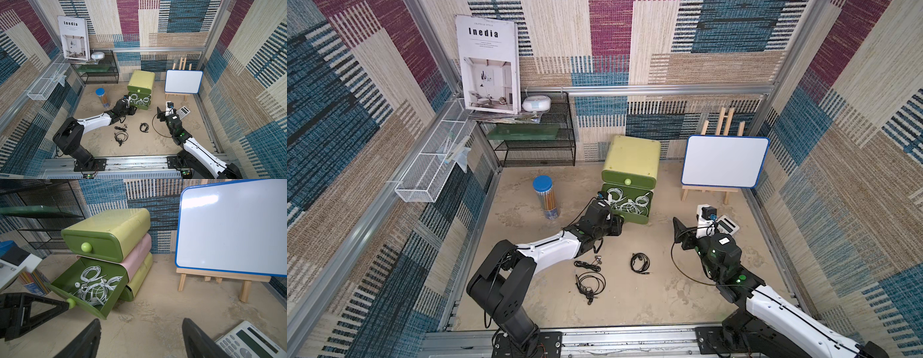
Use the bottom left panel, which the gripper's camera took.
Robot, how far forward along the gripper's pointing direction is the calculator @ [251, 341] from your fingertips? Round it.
7 cm

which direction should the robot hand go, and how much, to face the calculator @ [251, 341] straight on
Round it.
right 25 cm; down 15 cm

